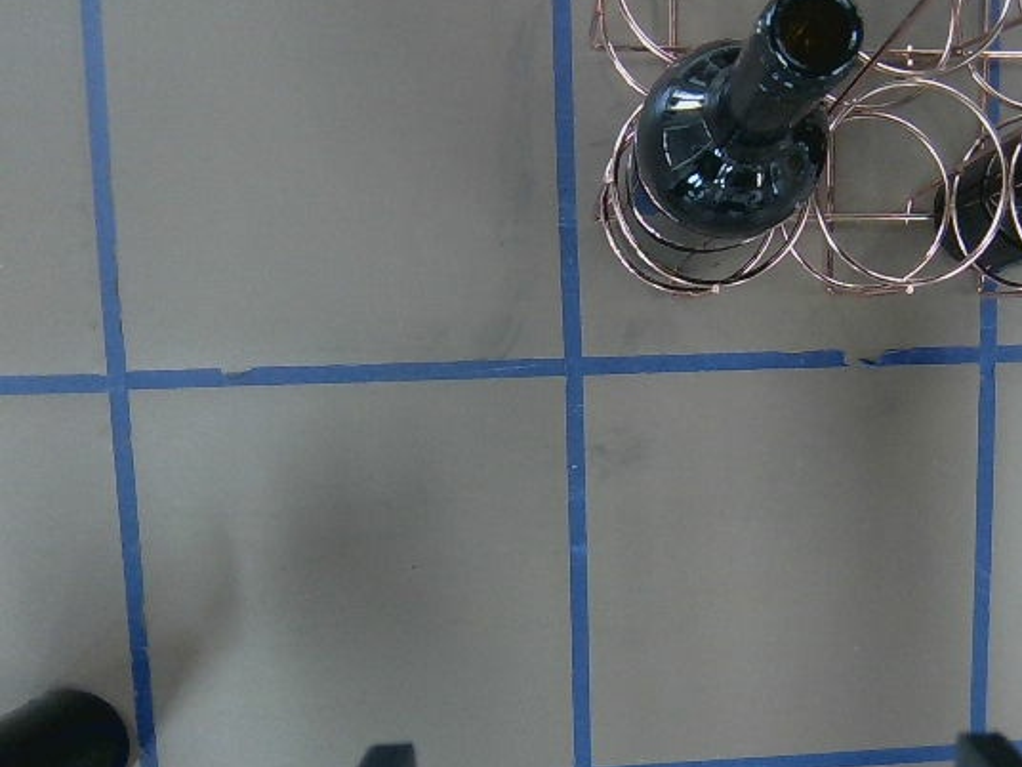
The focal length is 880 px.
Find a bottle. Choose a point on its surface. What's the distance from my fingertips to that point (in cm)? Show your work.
Where the fingertips would meet: at (681, 759), depth ≈ 16.0 cm
Bottle: at (731, 132), depth ≈ 28.9 cm
Forward = object depth - fingertip depth = 28.9 - 16.0 = 12.9 cm
Right of the fingertips ≈ 2.5 cm
Down from the fingertips ≈ -15.7 cm
Total distance = sqrt(forward^2 + right^2 + down^2) = sqrt(12.9^2 + 2.5^2 + (-15.7)^2) = 20.5 cm
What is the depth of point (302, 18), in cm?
45.6
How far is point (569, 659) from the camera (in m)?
0.504
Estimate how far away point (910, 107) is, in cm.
48.3
